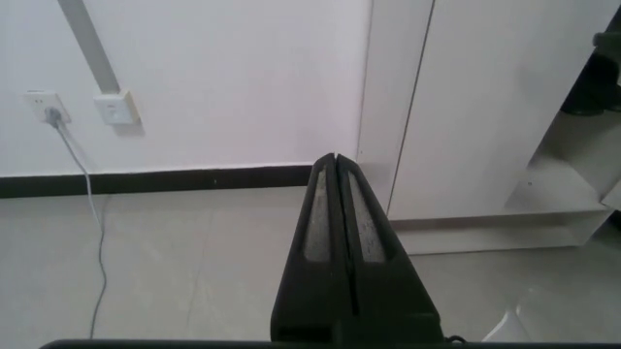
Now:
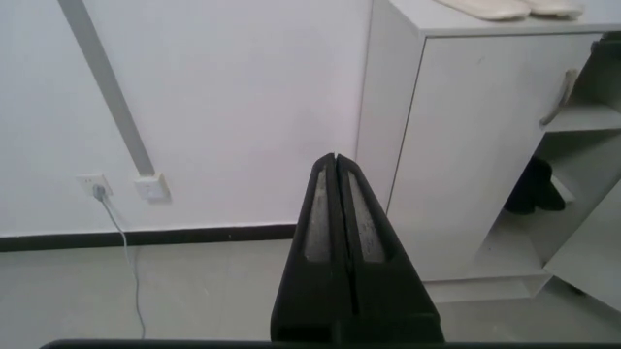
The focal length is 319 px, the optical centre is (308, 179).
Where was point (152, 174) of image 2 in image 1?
[117, 91]
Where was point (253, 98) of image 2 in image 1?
out of view
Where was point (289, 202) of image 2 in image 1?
[285, 135]
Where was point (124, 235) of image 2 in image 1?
[89, 178]
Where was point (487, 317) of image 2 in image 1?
[529, 270]
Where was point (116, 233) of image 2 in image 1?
[80, 176]
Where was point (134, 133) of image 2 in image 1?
[90, 28]
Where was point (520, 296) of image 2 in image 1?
[567, 247]
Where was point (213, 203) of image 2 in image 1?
[194, 135]
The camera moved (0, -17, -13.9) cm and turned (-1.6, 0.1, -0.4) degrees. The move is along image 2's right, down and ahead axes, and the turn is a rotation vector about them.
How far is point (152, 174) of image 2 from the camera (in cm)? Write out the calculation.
Match in image 1: (117, 91)
Lens distortion: small
Without the rotation = (117, 91) rotated by (1.6, -0.1, 0.4) degrees = (115, 80)
Parallax in y = 80 - 174 = -94 px
Pixels from centre = 80 - 179 = -99 px
Depth = (focal length × move down - pixels from centre × move ahead) / parallax = (319 × (-17) - (-99) × (-13.9)) / (-94) = (-5423 - 1376.1) / (-94) = -6799.1 / (-94) = 72.3 cm
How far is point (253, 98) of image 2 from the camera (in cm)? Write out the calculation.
Match in image 1: out of view, so can't triangulate
Estimated depth ≈ 62.5 cm
